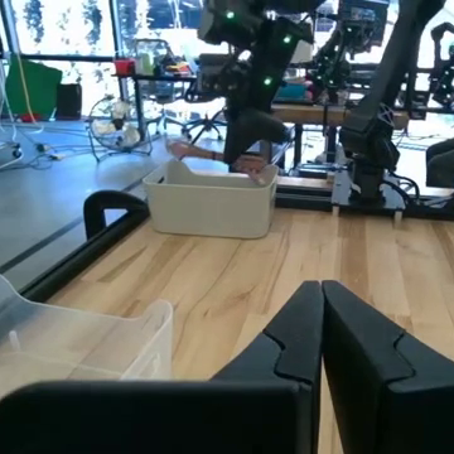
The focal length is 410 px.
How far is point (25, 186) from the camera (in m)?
3.212
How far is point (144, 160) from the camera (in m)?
3.866
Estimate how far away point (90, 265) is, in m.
0.536
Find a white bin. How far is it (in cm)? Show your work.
Location: (204, 206)
Edges: (148, 196), (274, 202)
Size in pixels = sqrt((274 - 148)^2 + (202 - 196)^2) = 126 px
Actual size ≈ 18.5 cm
Distance = focal length * actual size / size in pixels = 410 * 18.5 / 126 = 60.2 cm
